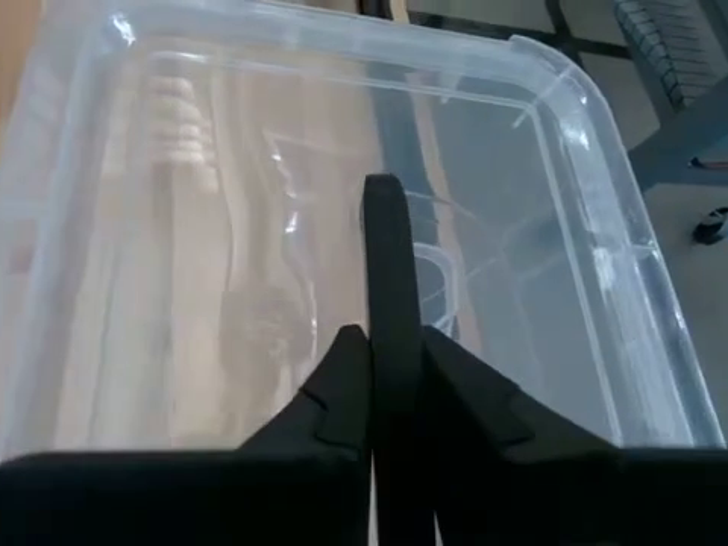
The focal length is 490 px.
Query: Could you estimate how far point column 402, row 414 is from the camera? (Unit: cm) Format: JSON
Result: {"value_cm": 8.6}
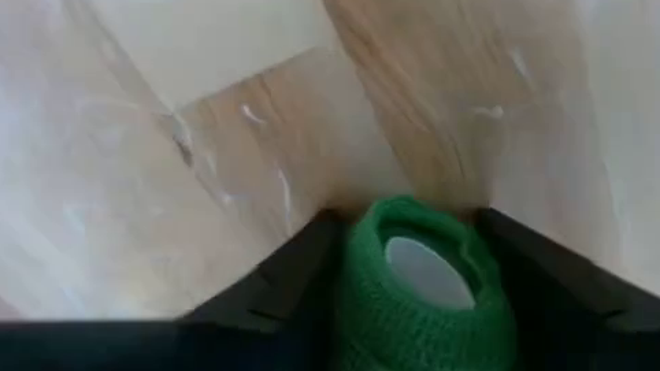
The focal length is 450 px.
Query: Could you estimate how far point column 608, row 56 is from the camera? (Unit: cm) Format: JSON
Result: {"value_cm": 8.8}
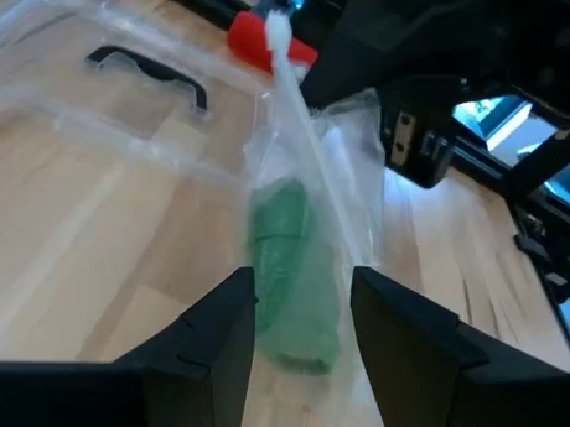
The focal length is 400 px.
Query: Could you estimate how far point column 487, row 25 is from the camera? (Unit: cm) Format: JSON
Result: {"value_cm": 17.9}
